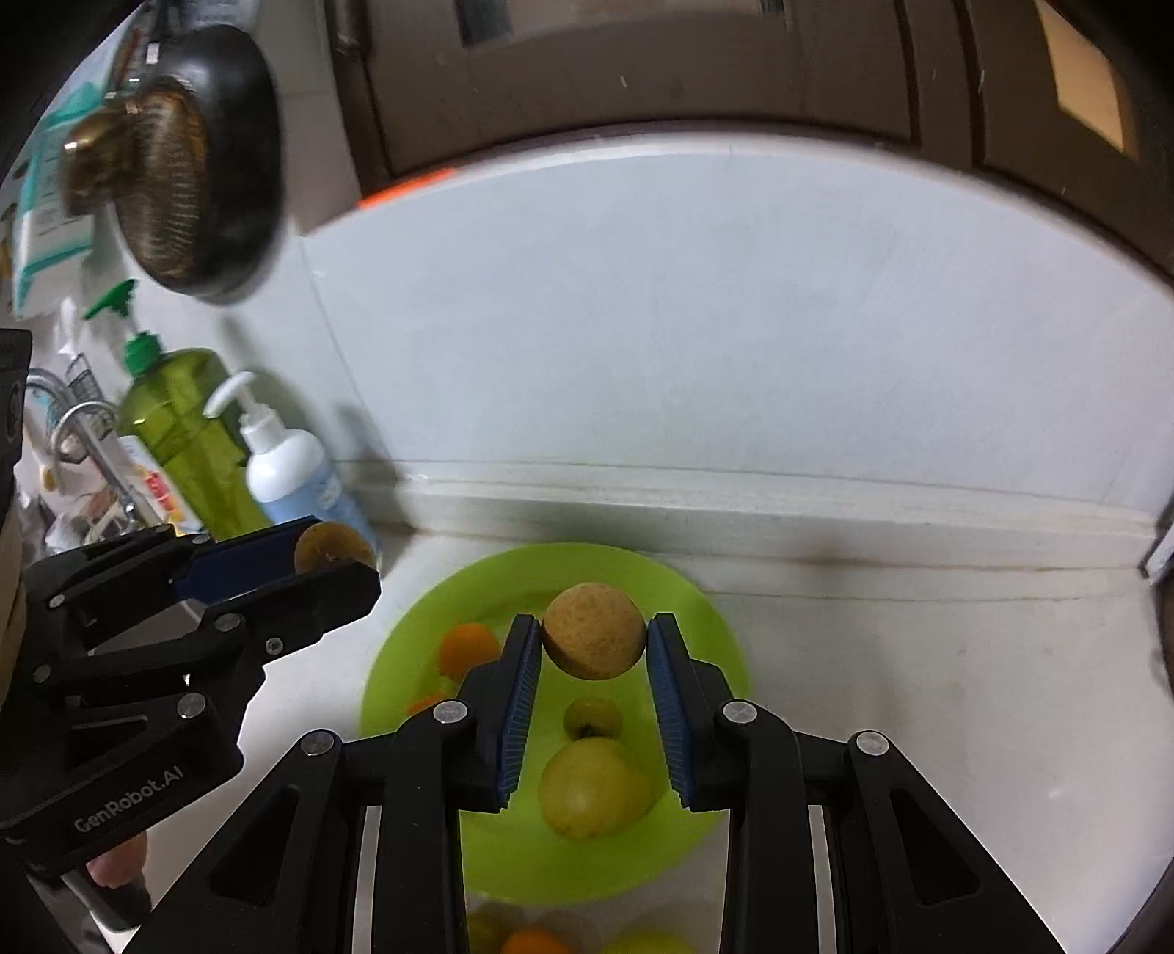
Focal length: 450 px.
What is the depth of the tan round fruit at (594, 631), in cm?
12.2
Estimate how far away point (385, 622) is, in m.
0.298
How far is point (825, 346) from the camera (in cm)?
19.7
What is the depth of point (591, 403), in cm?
25.7
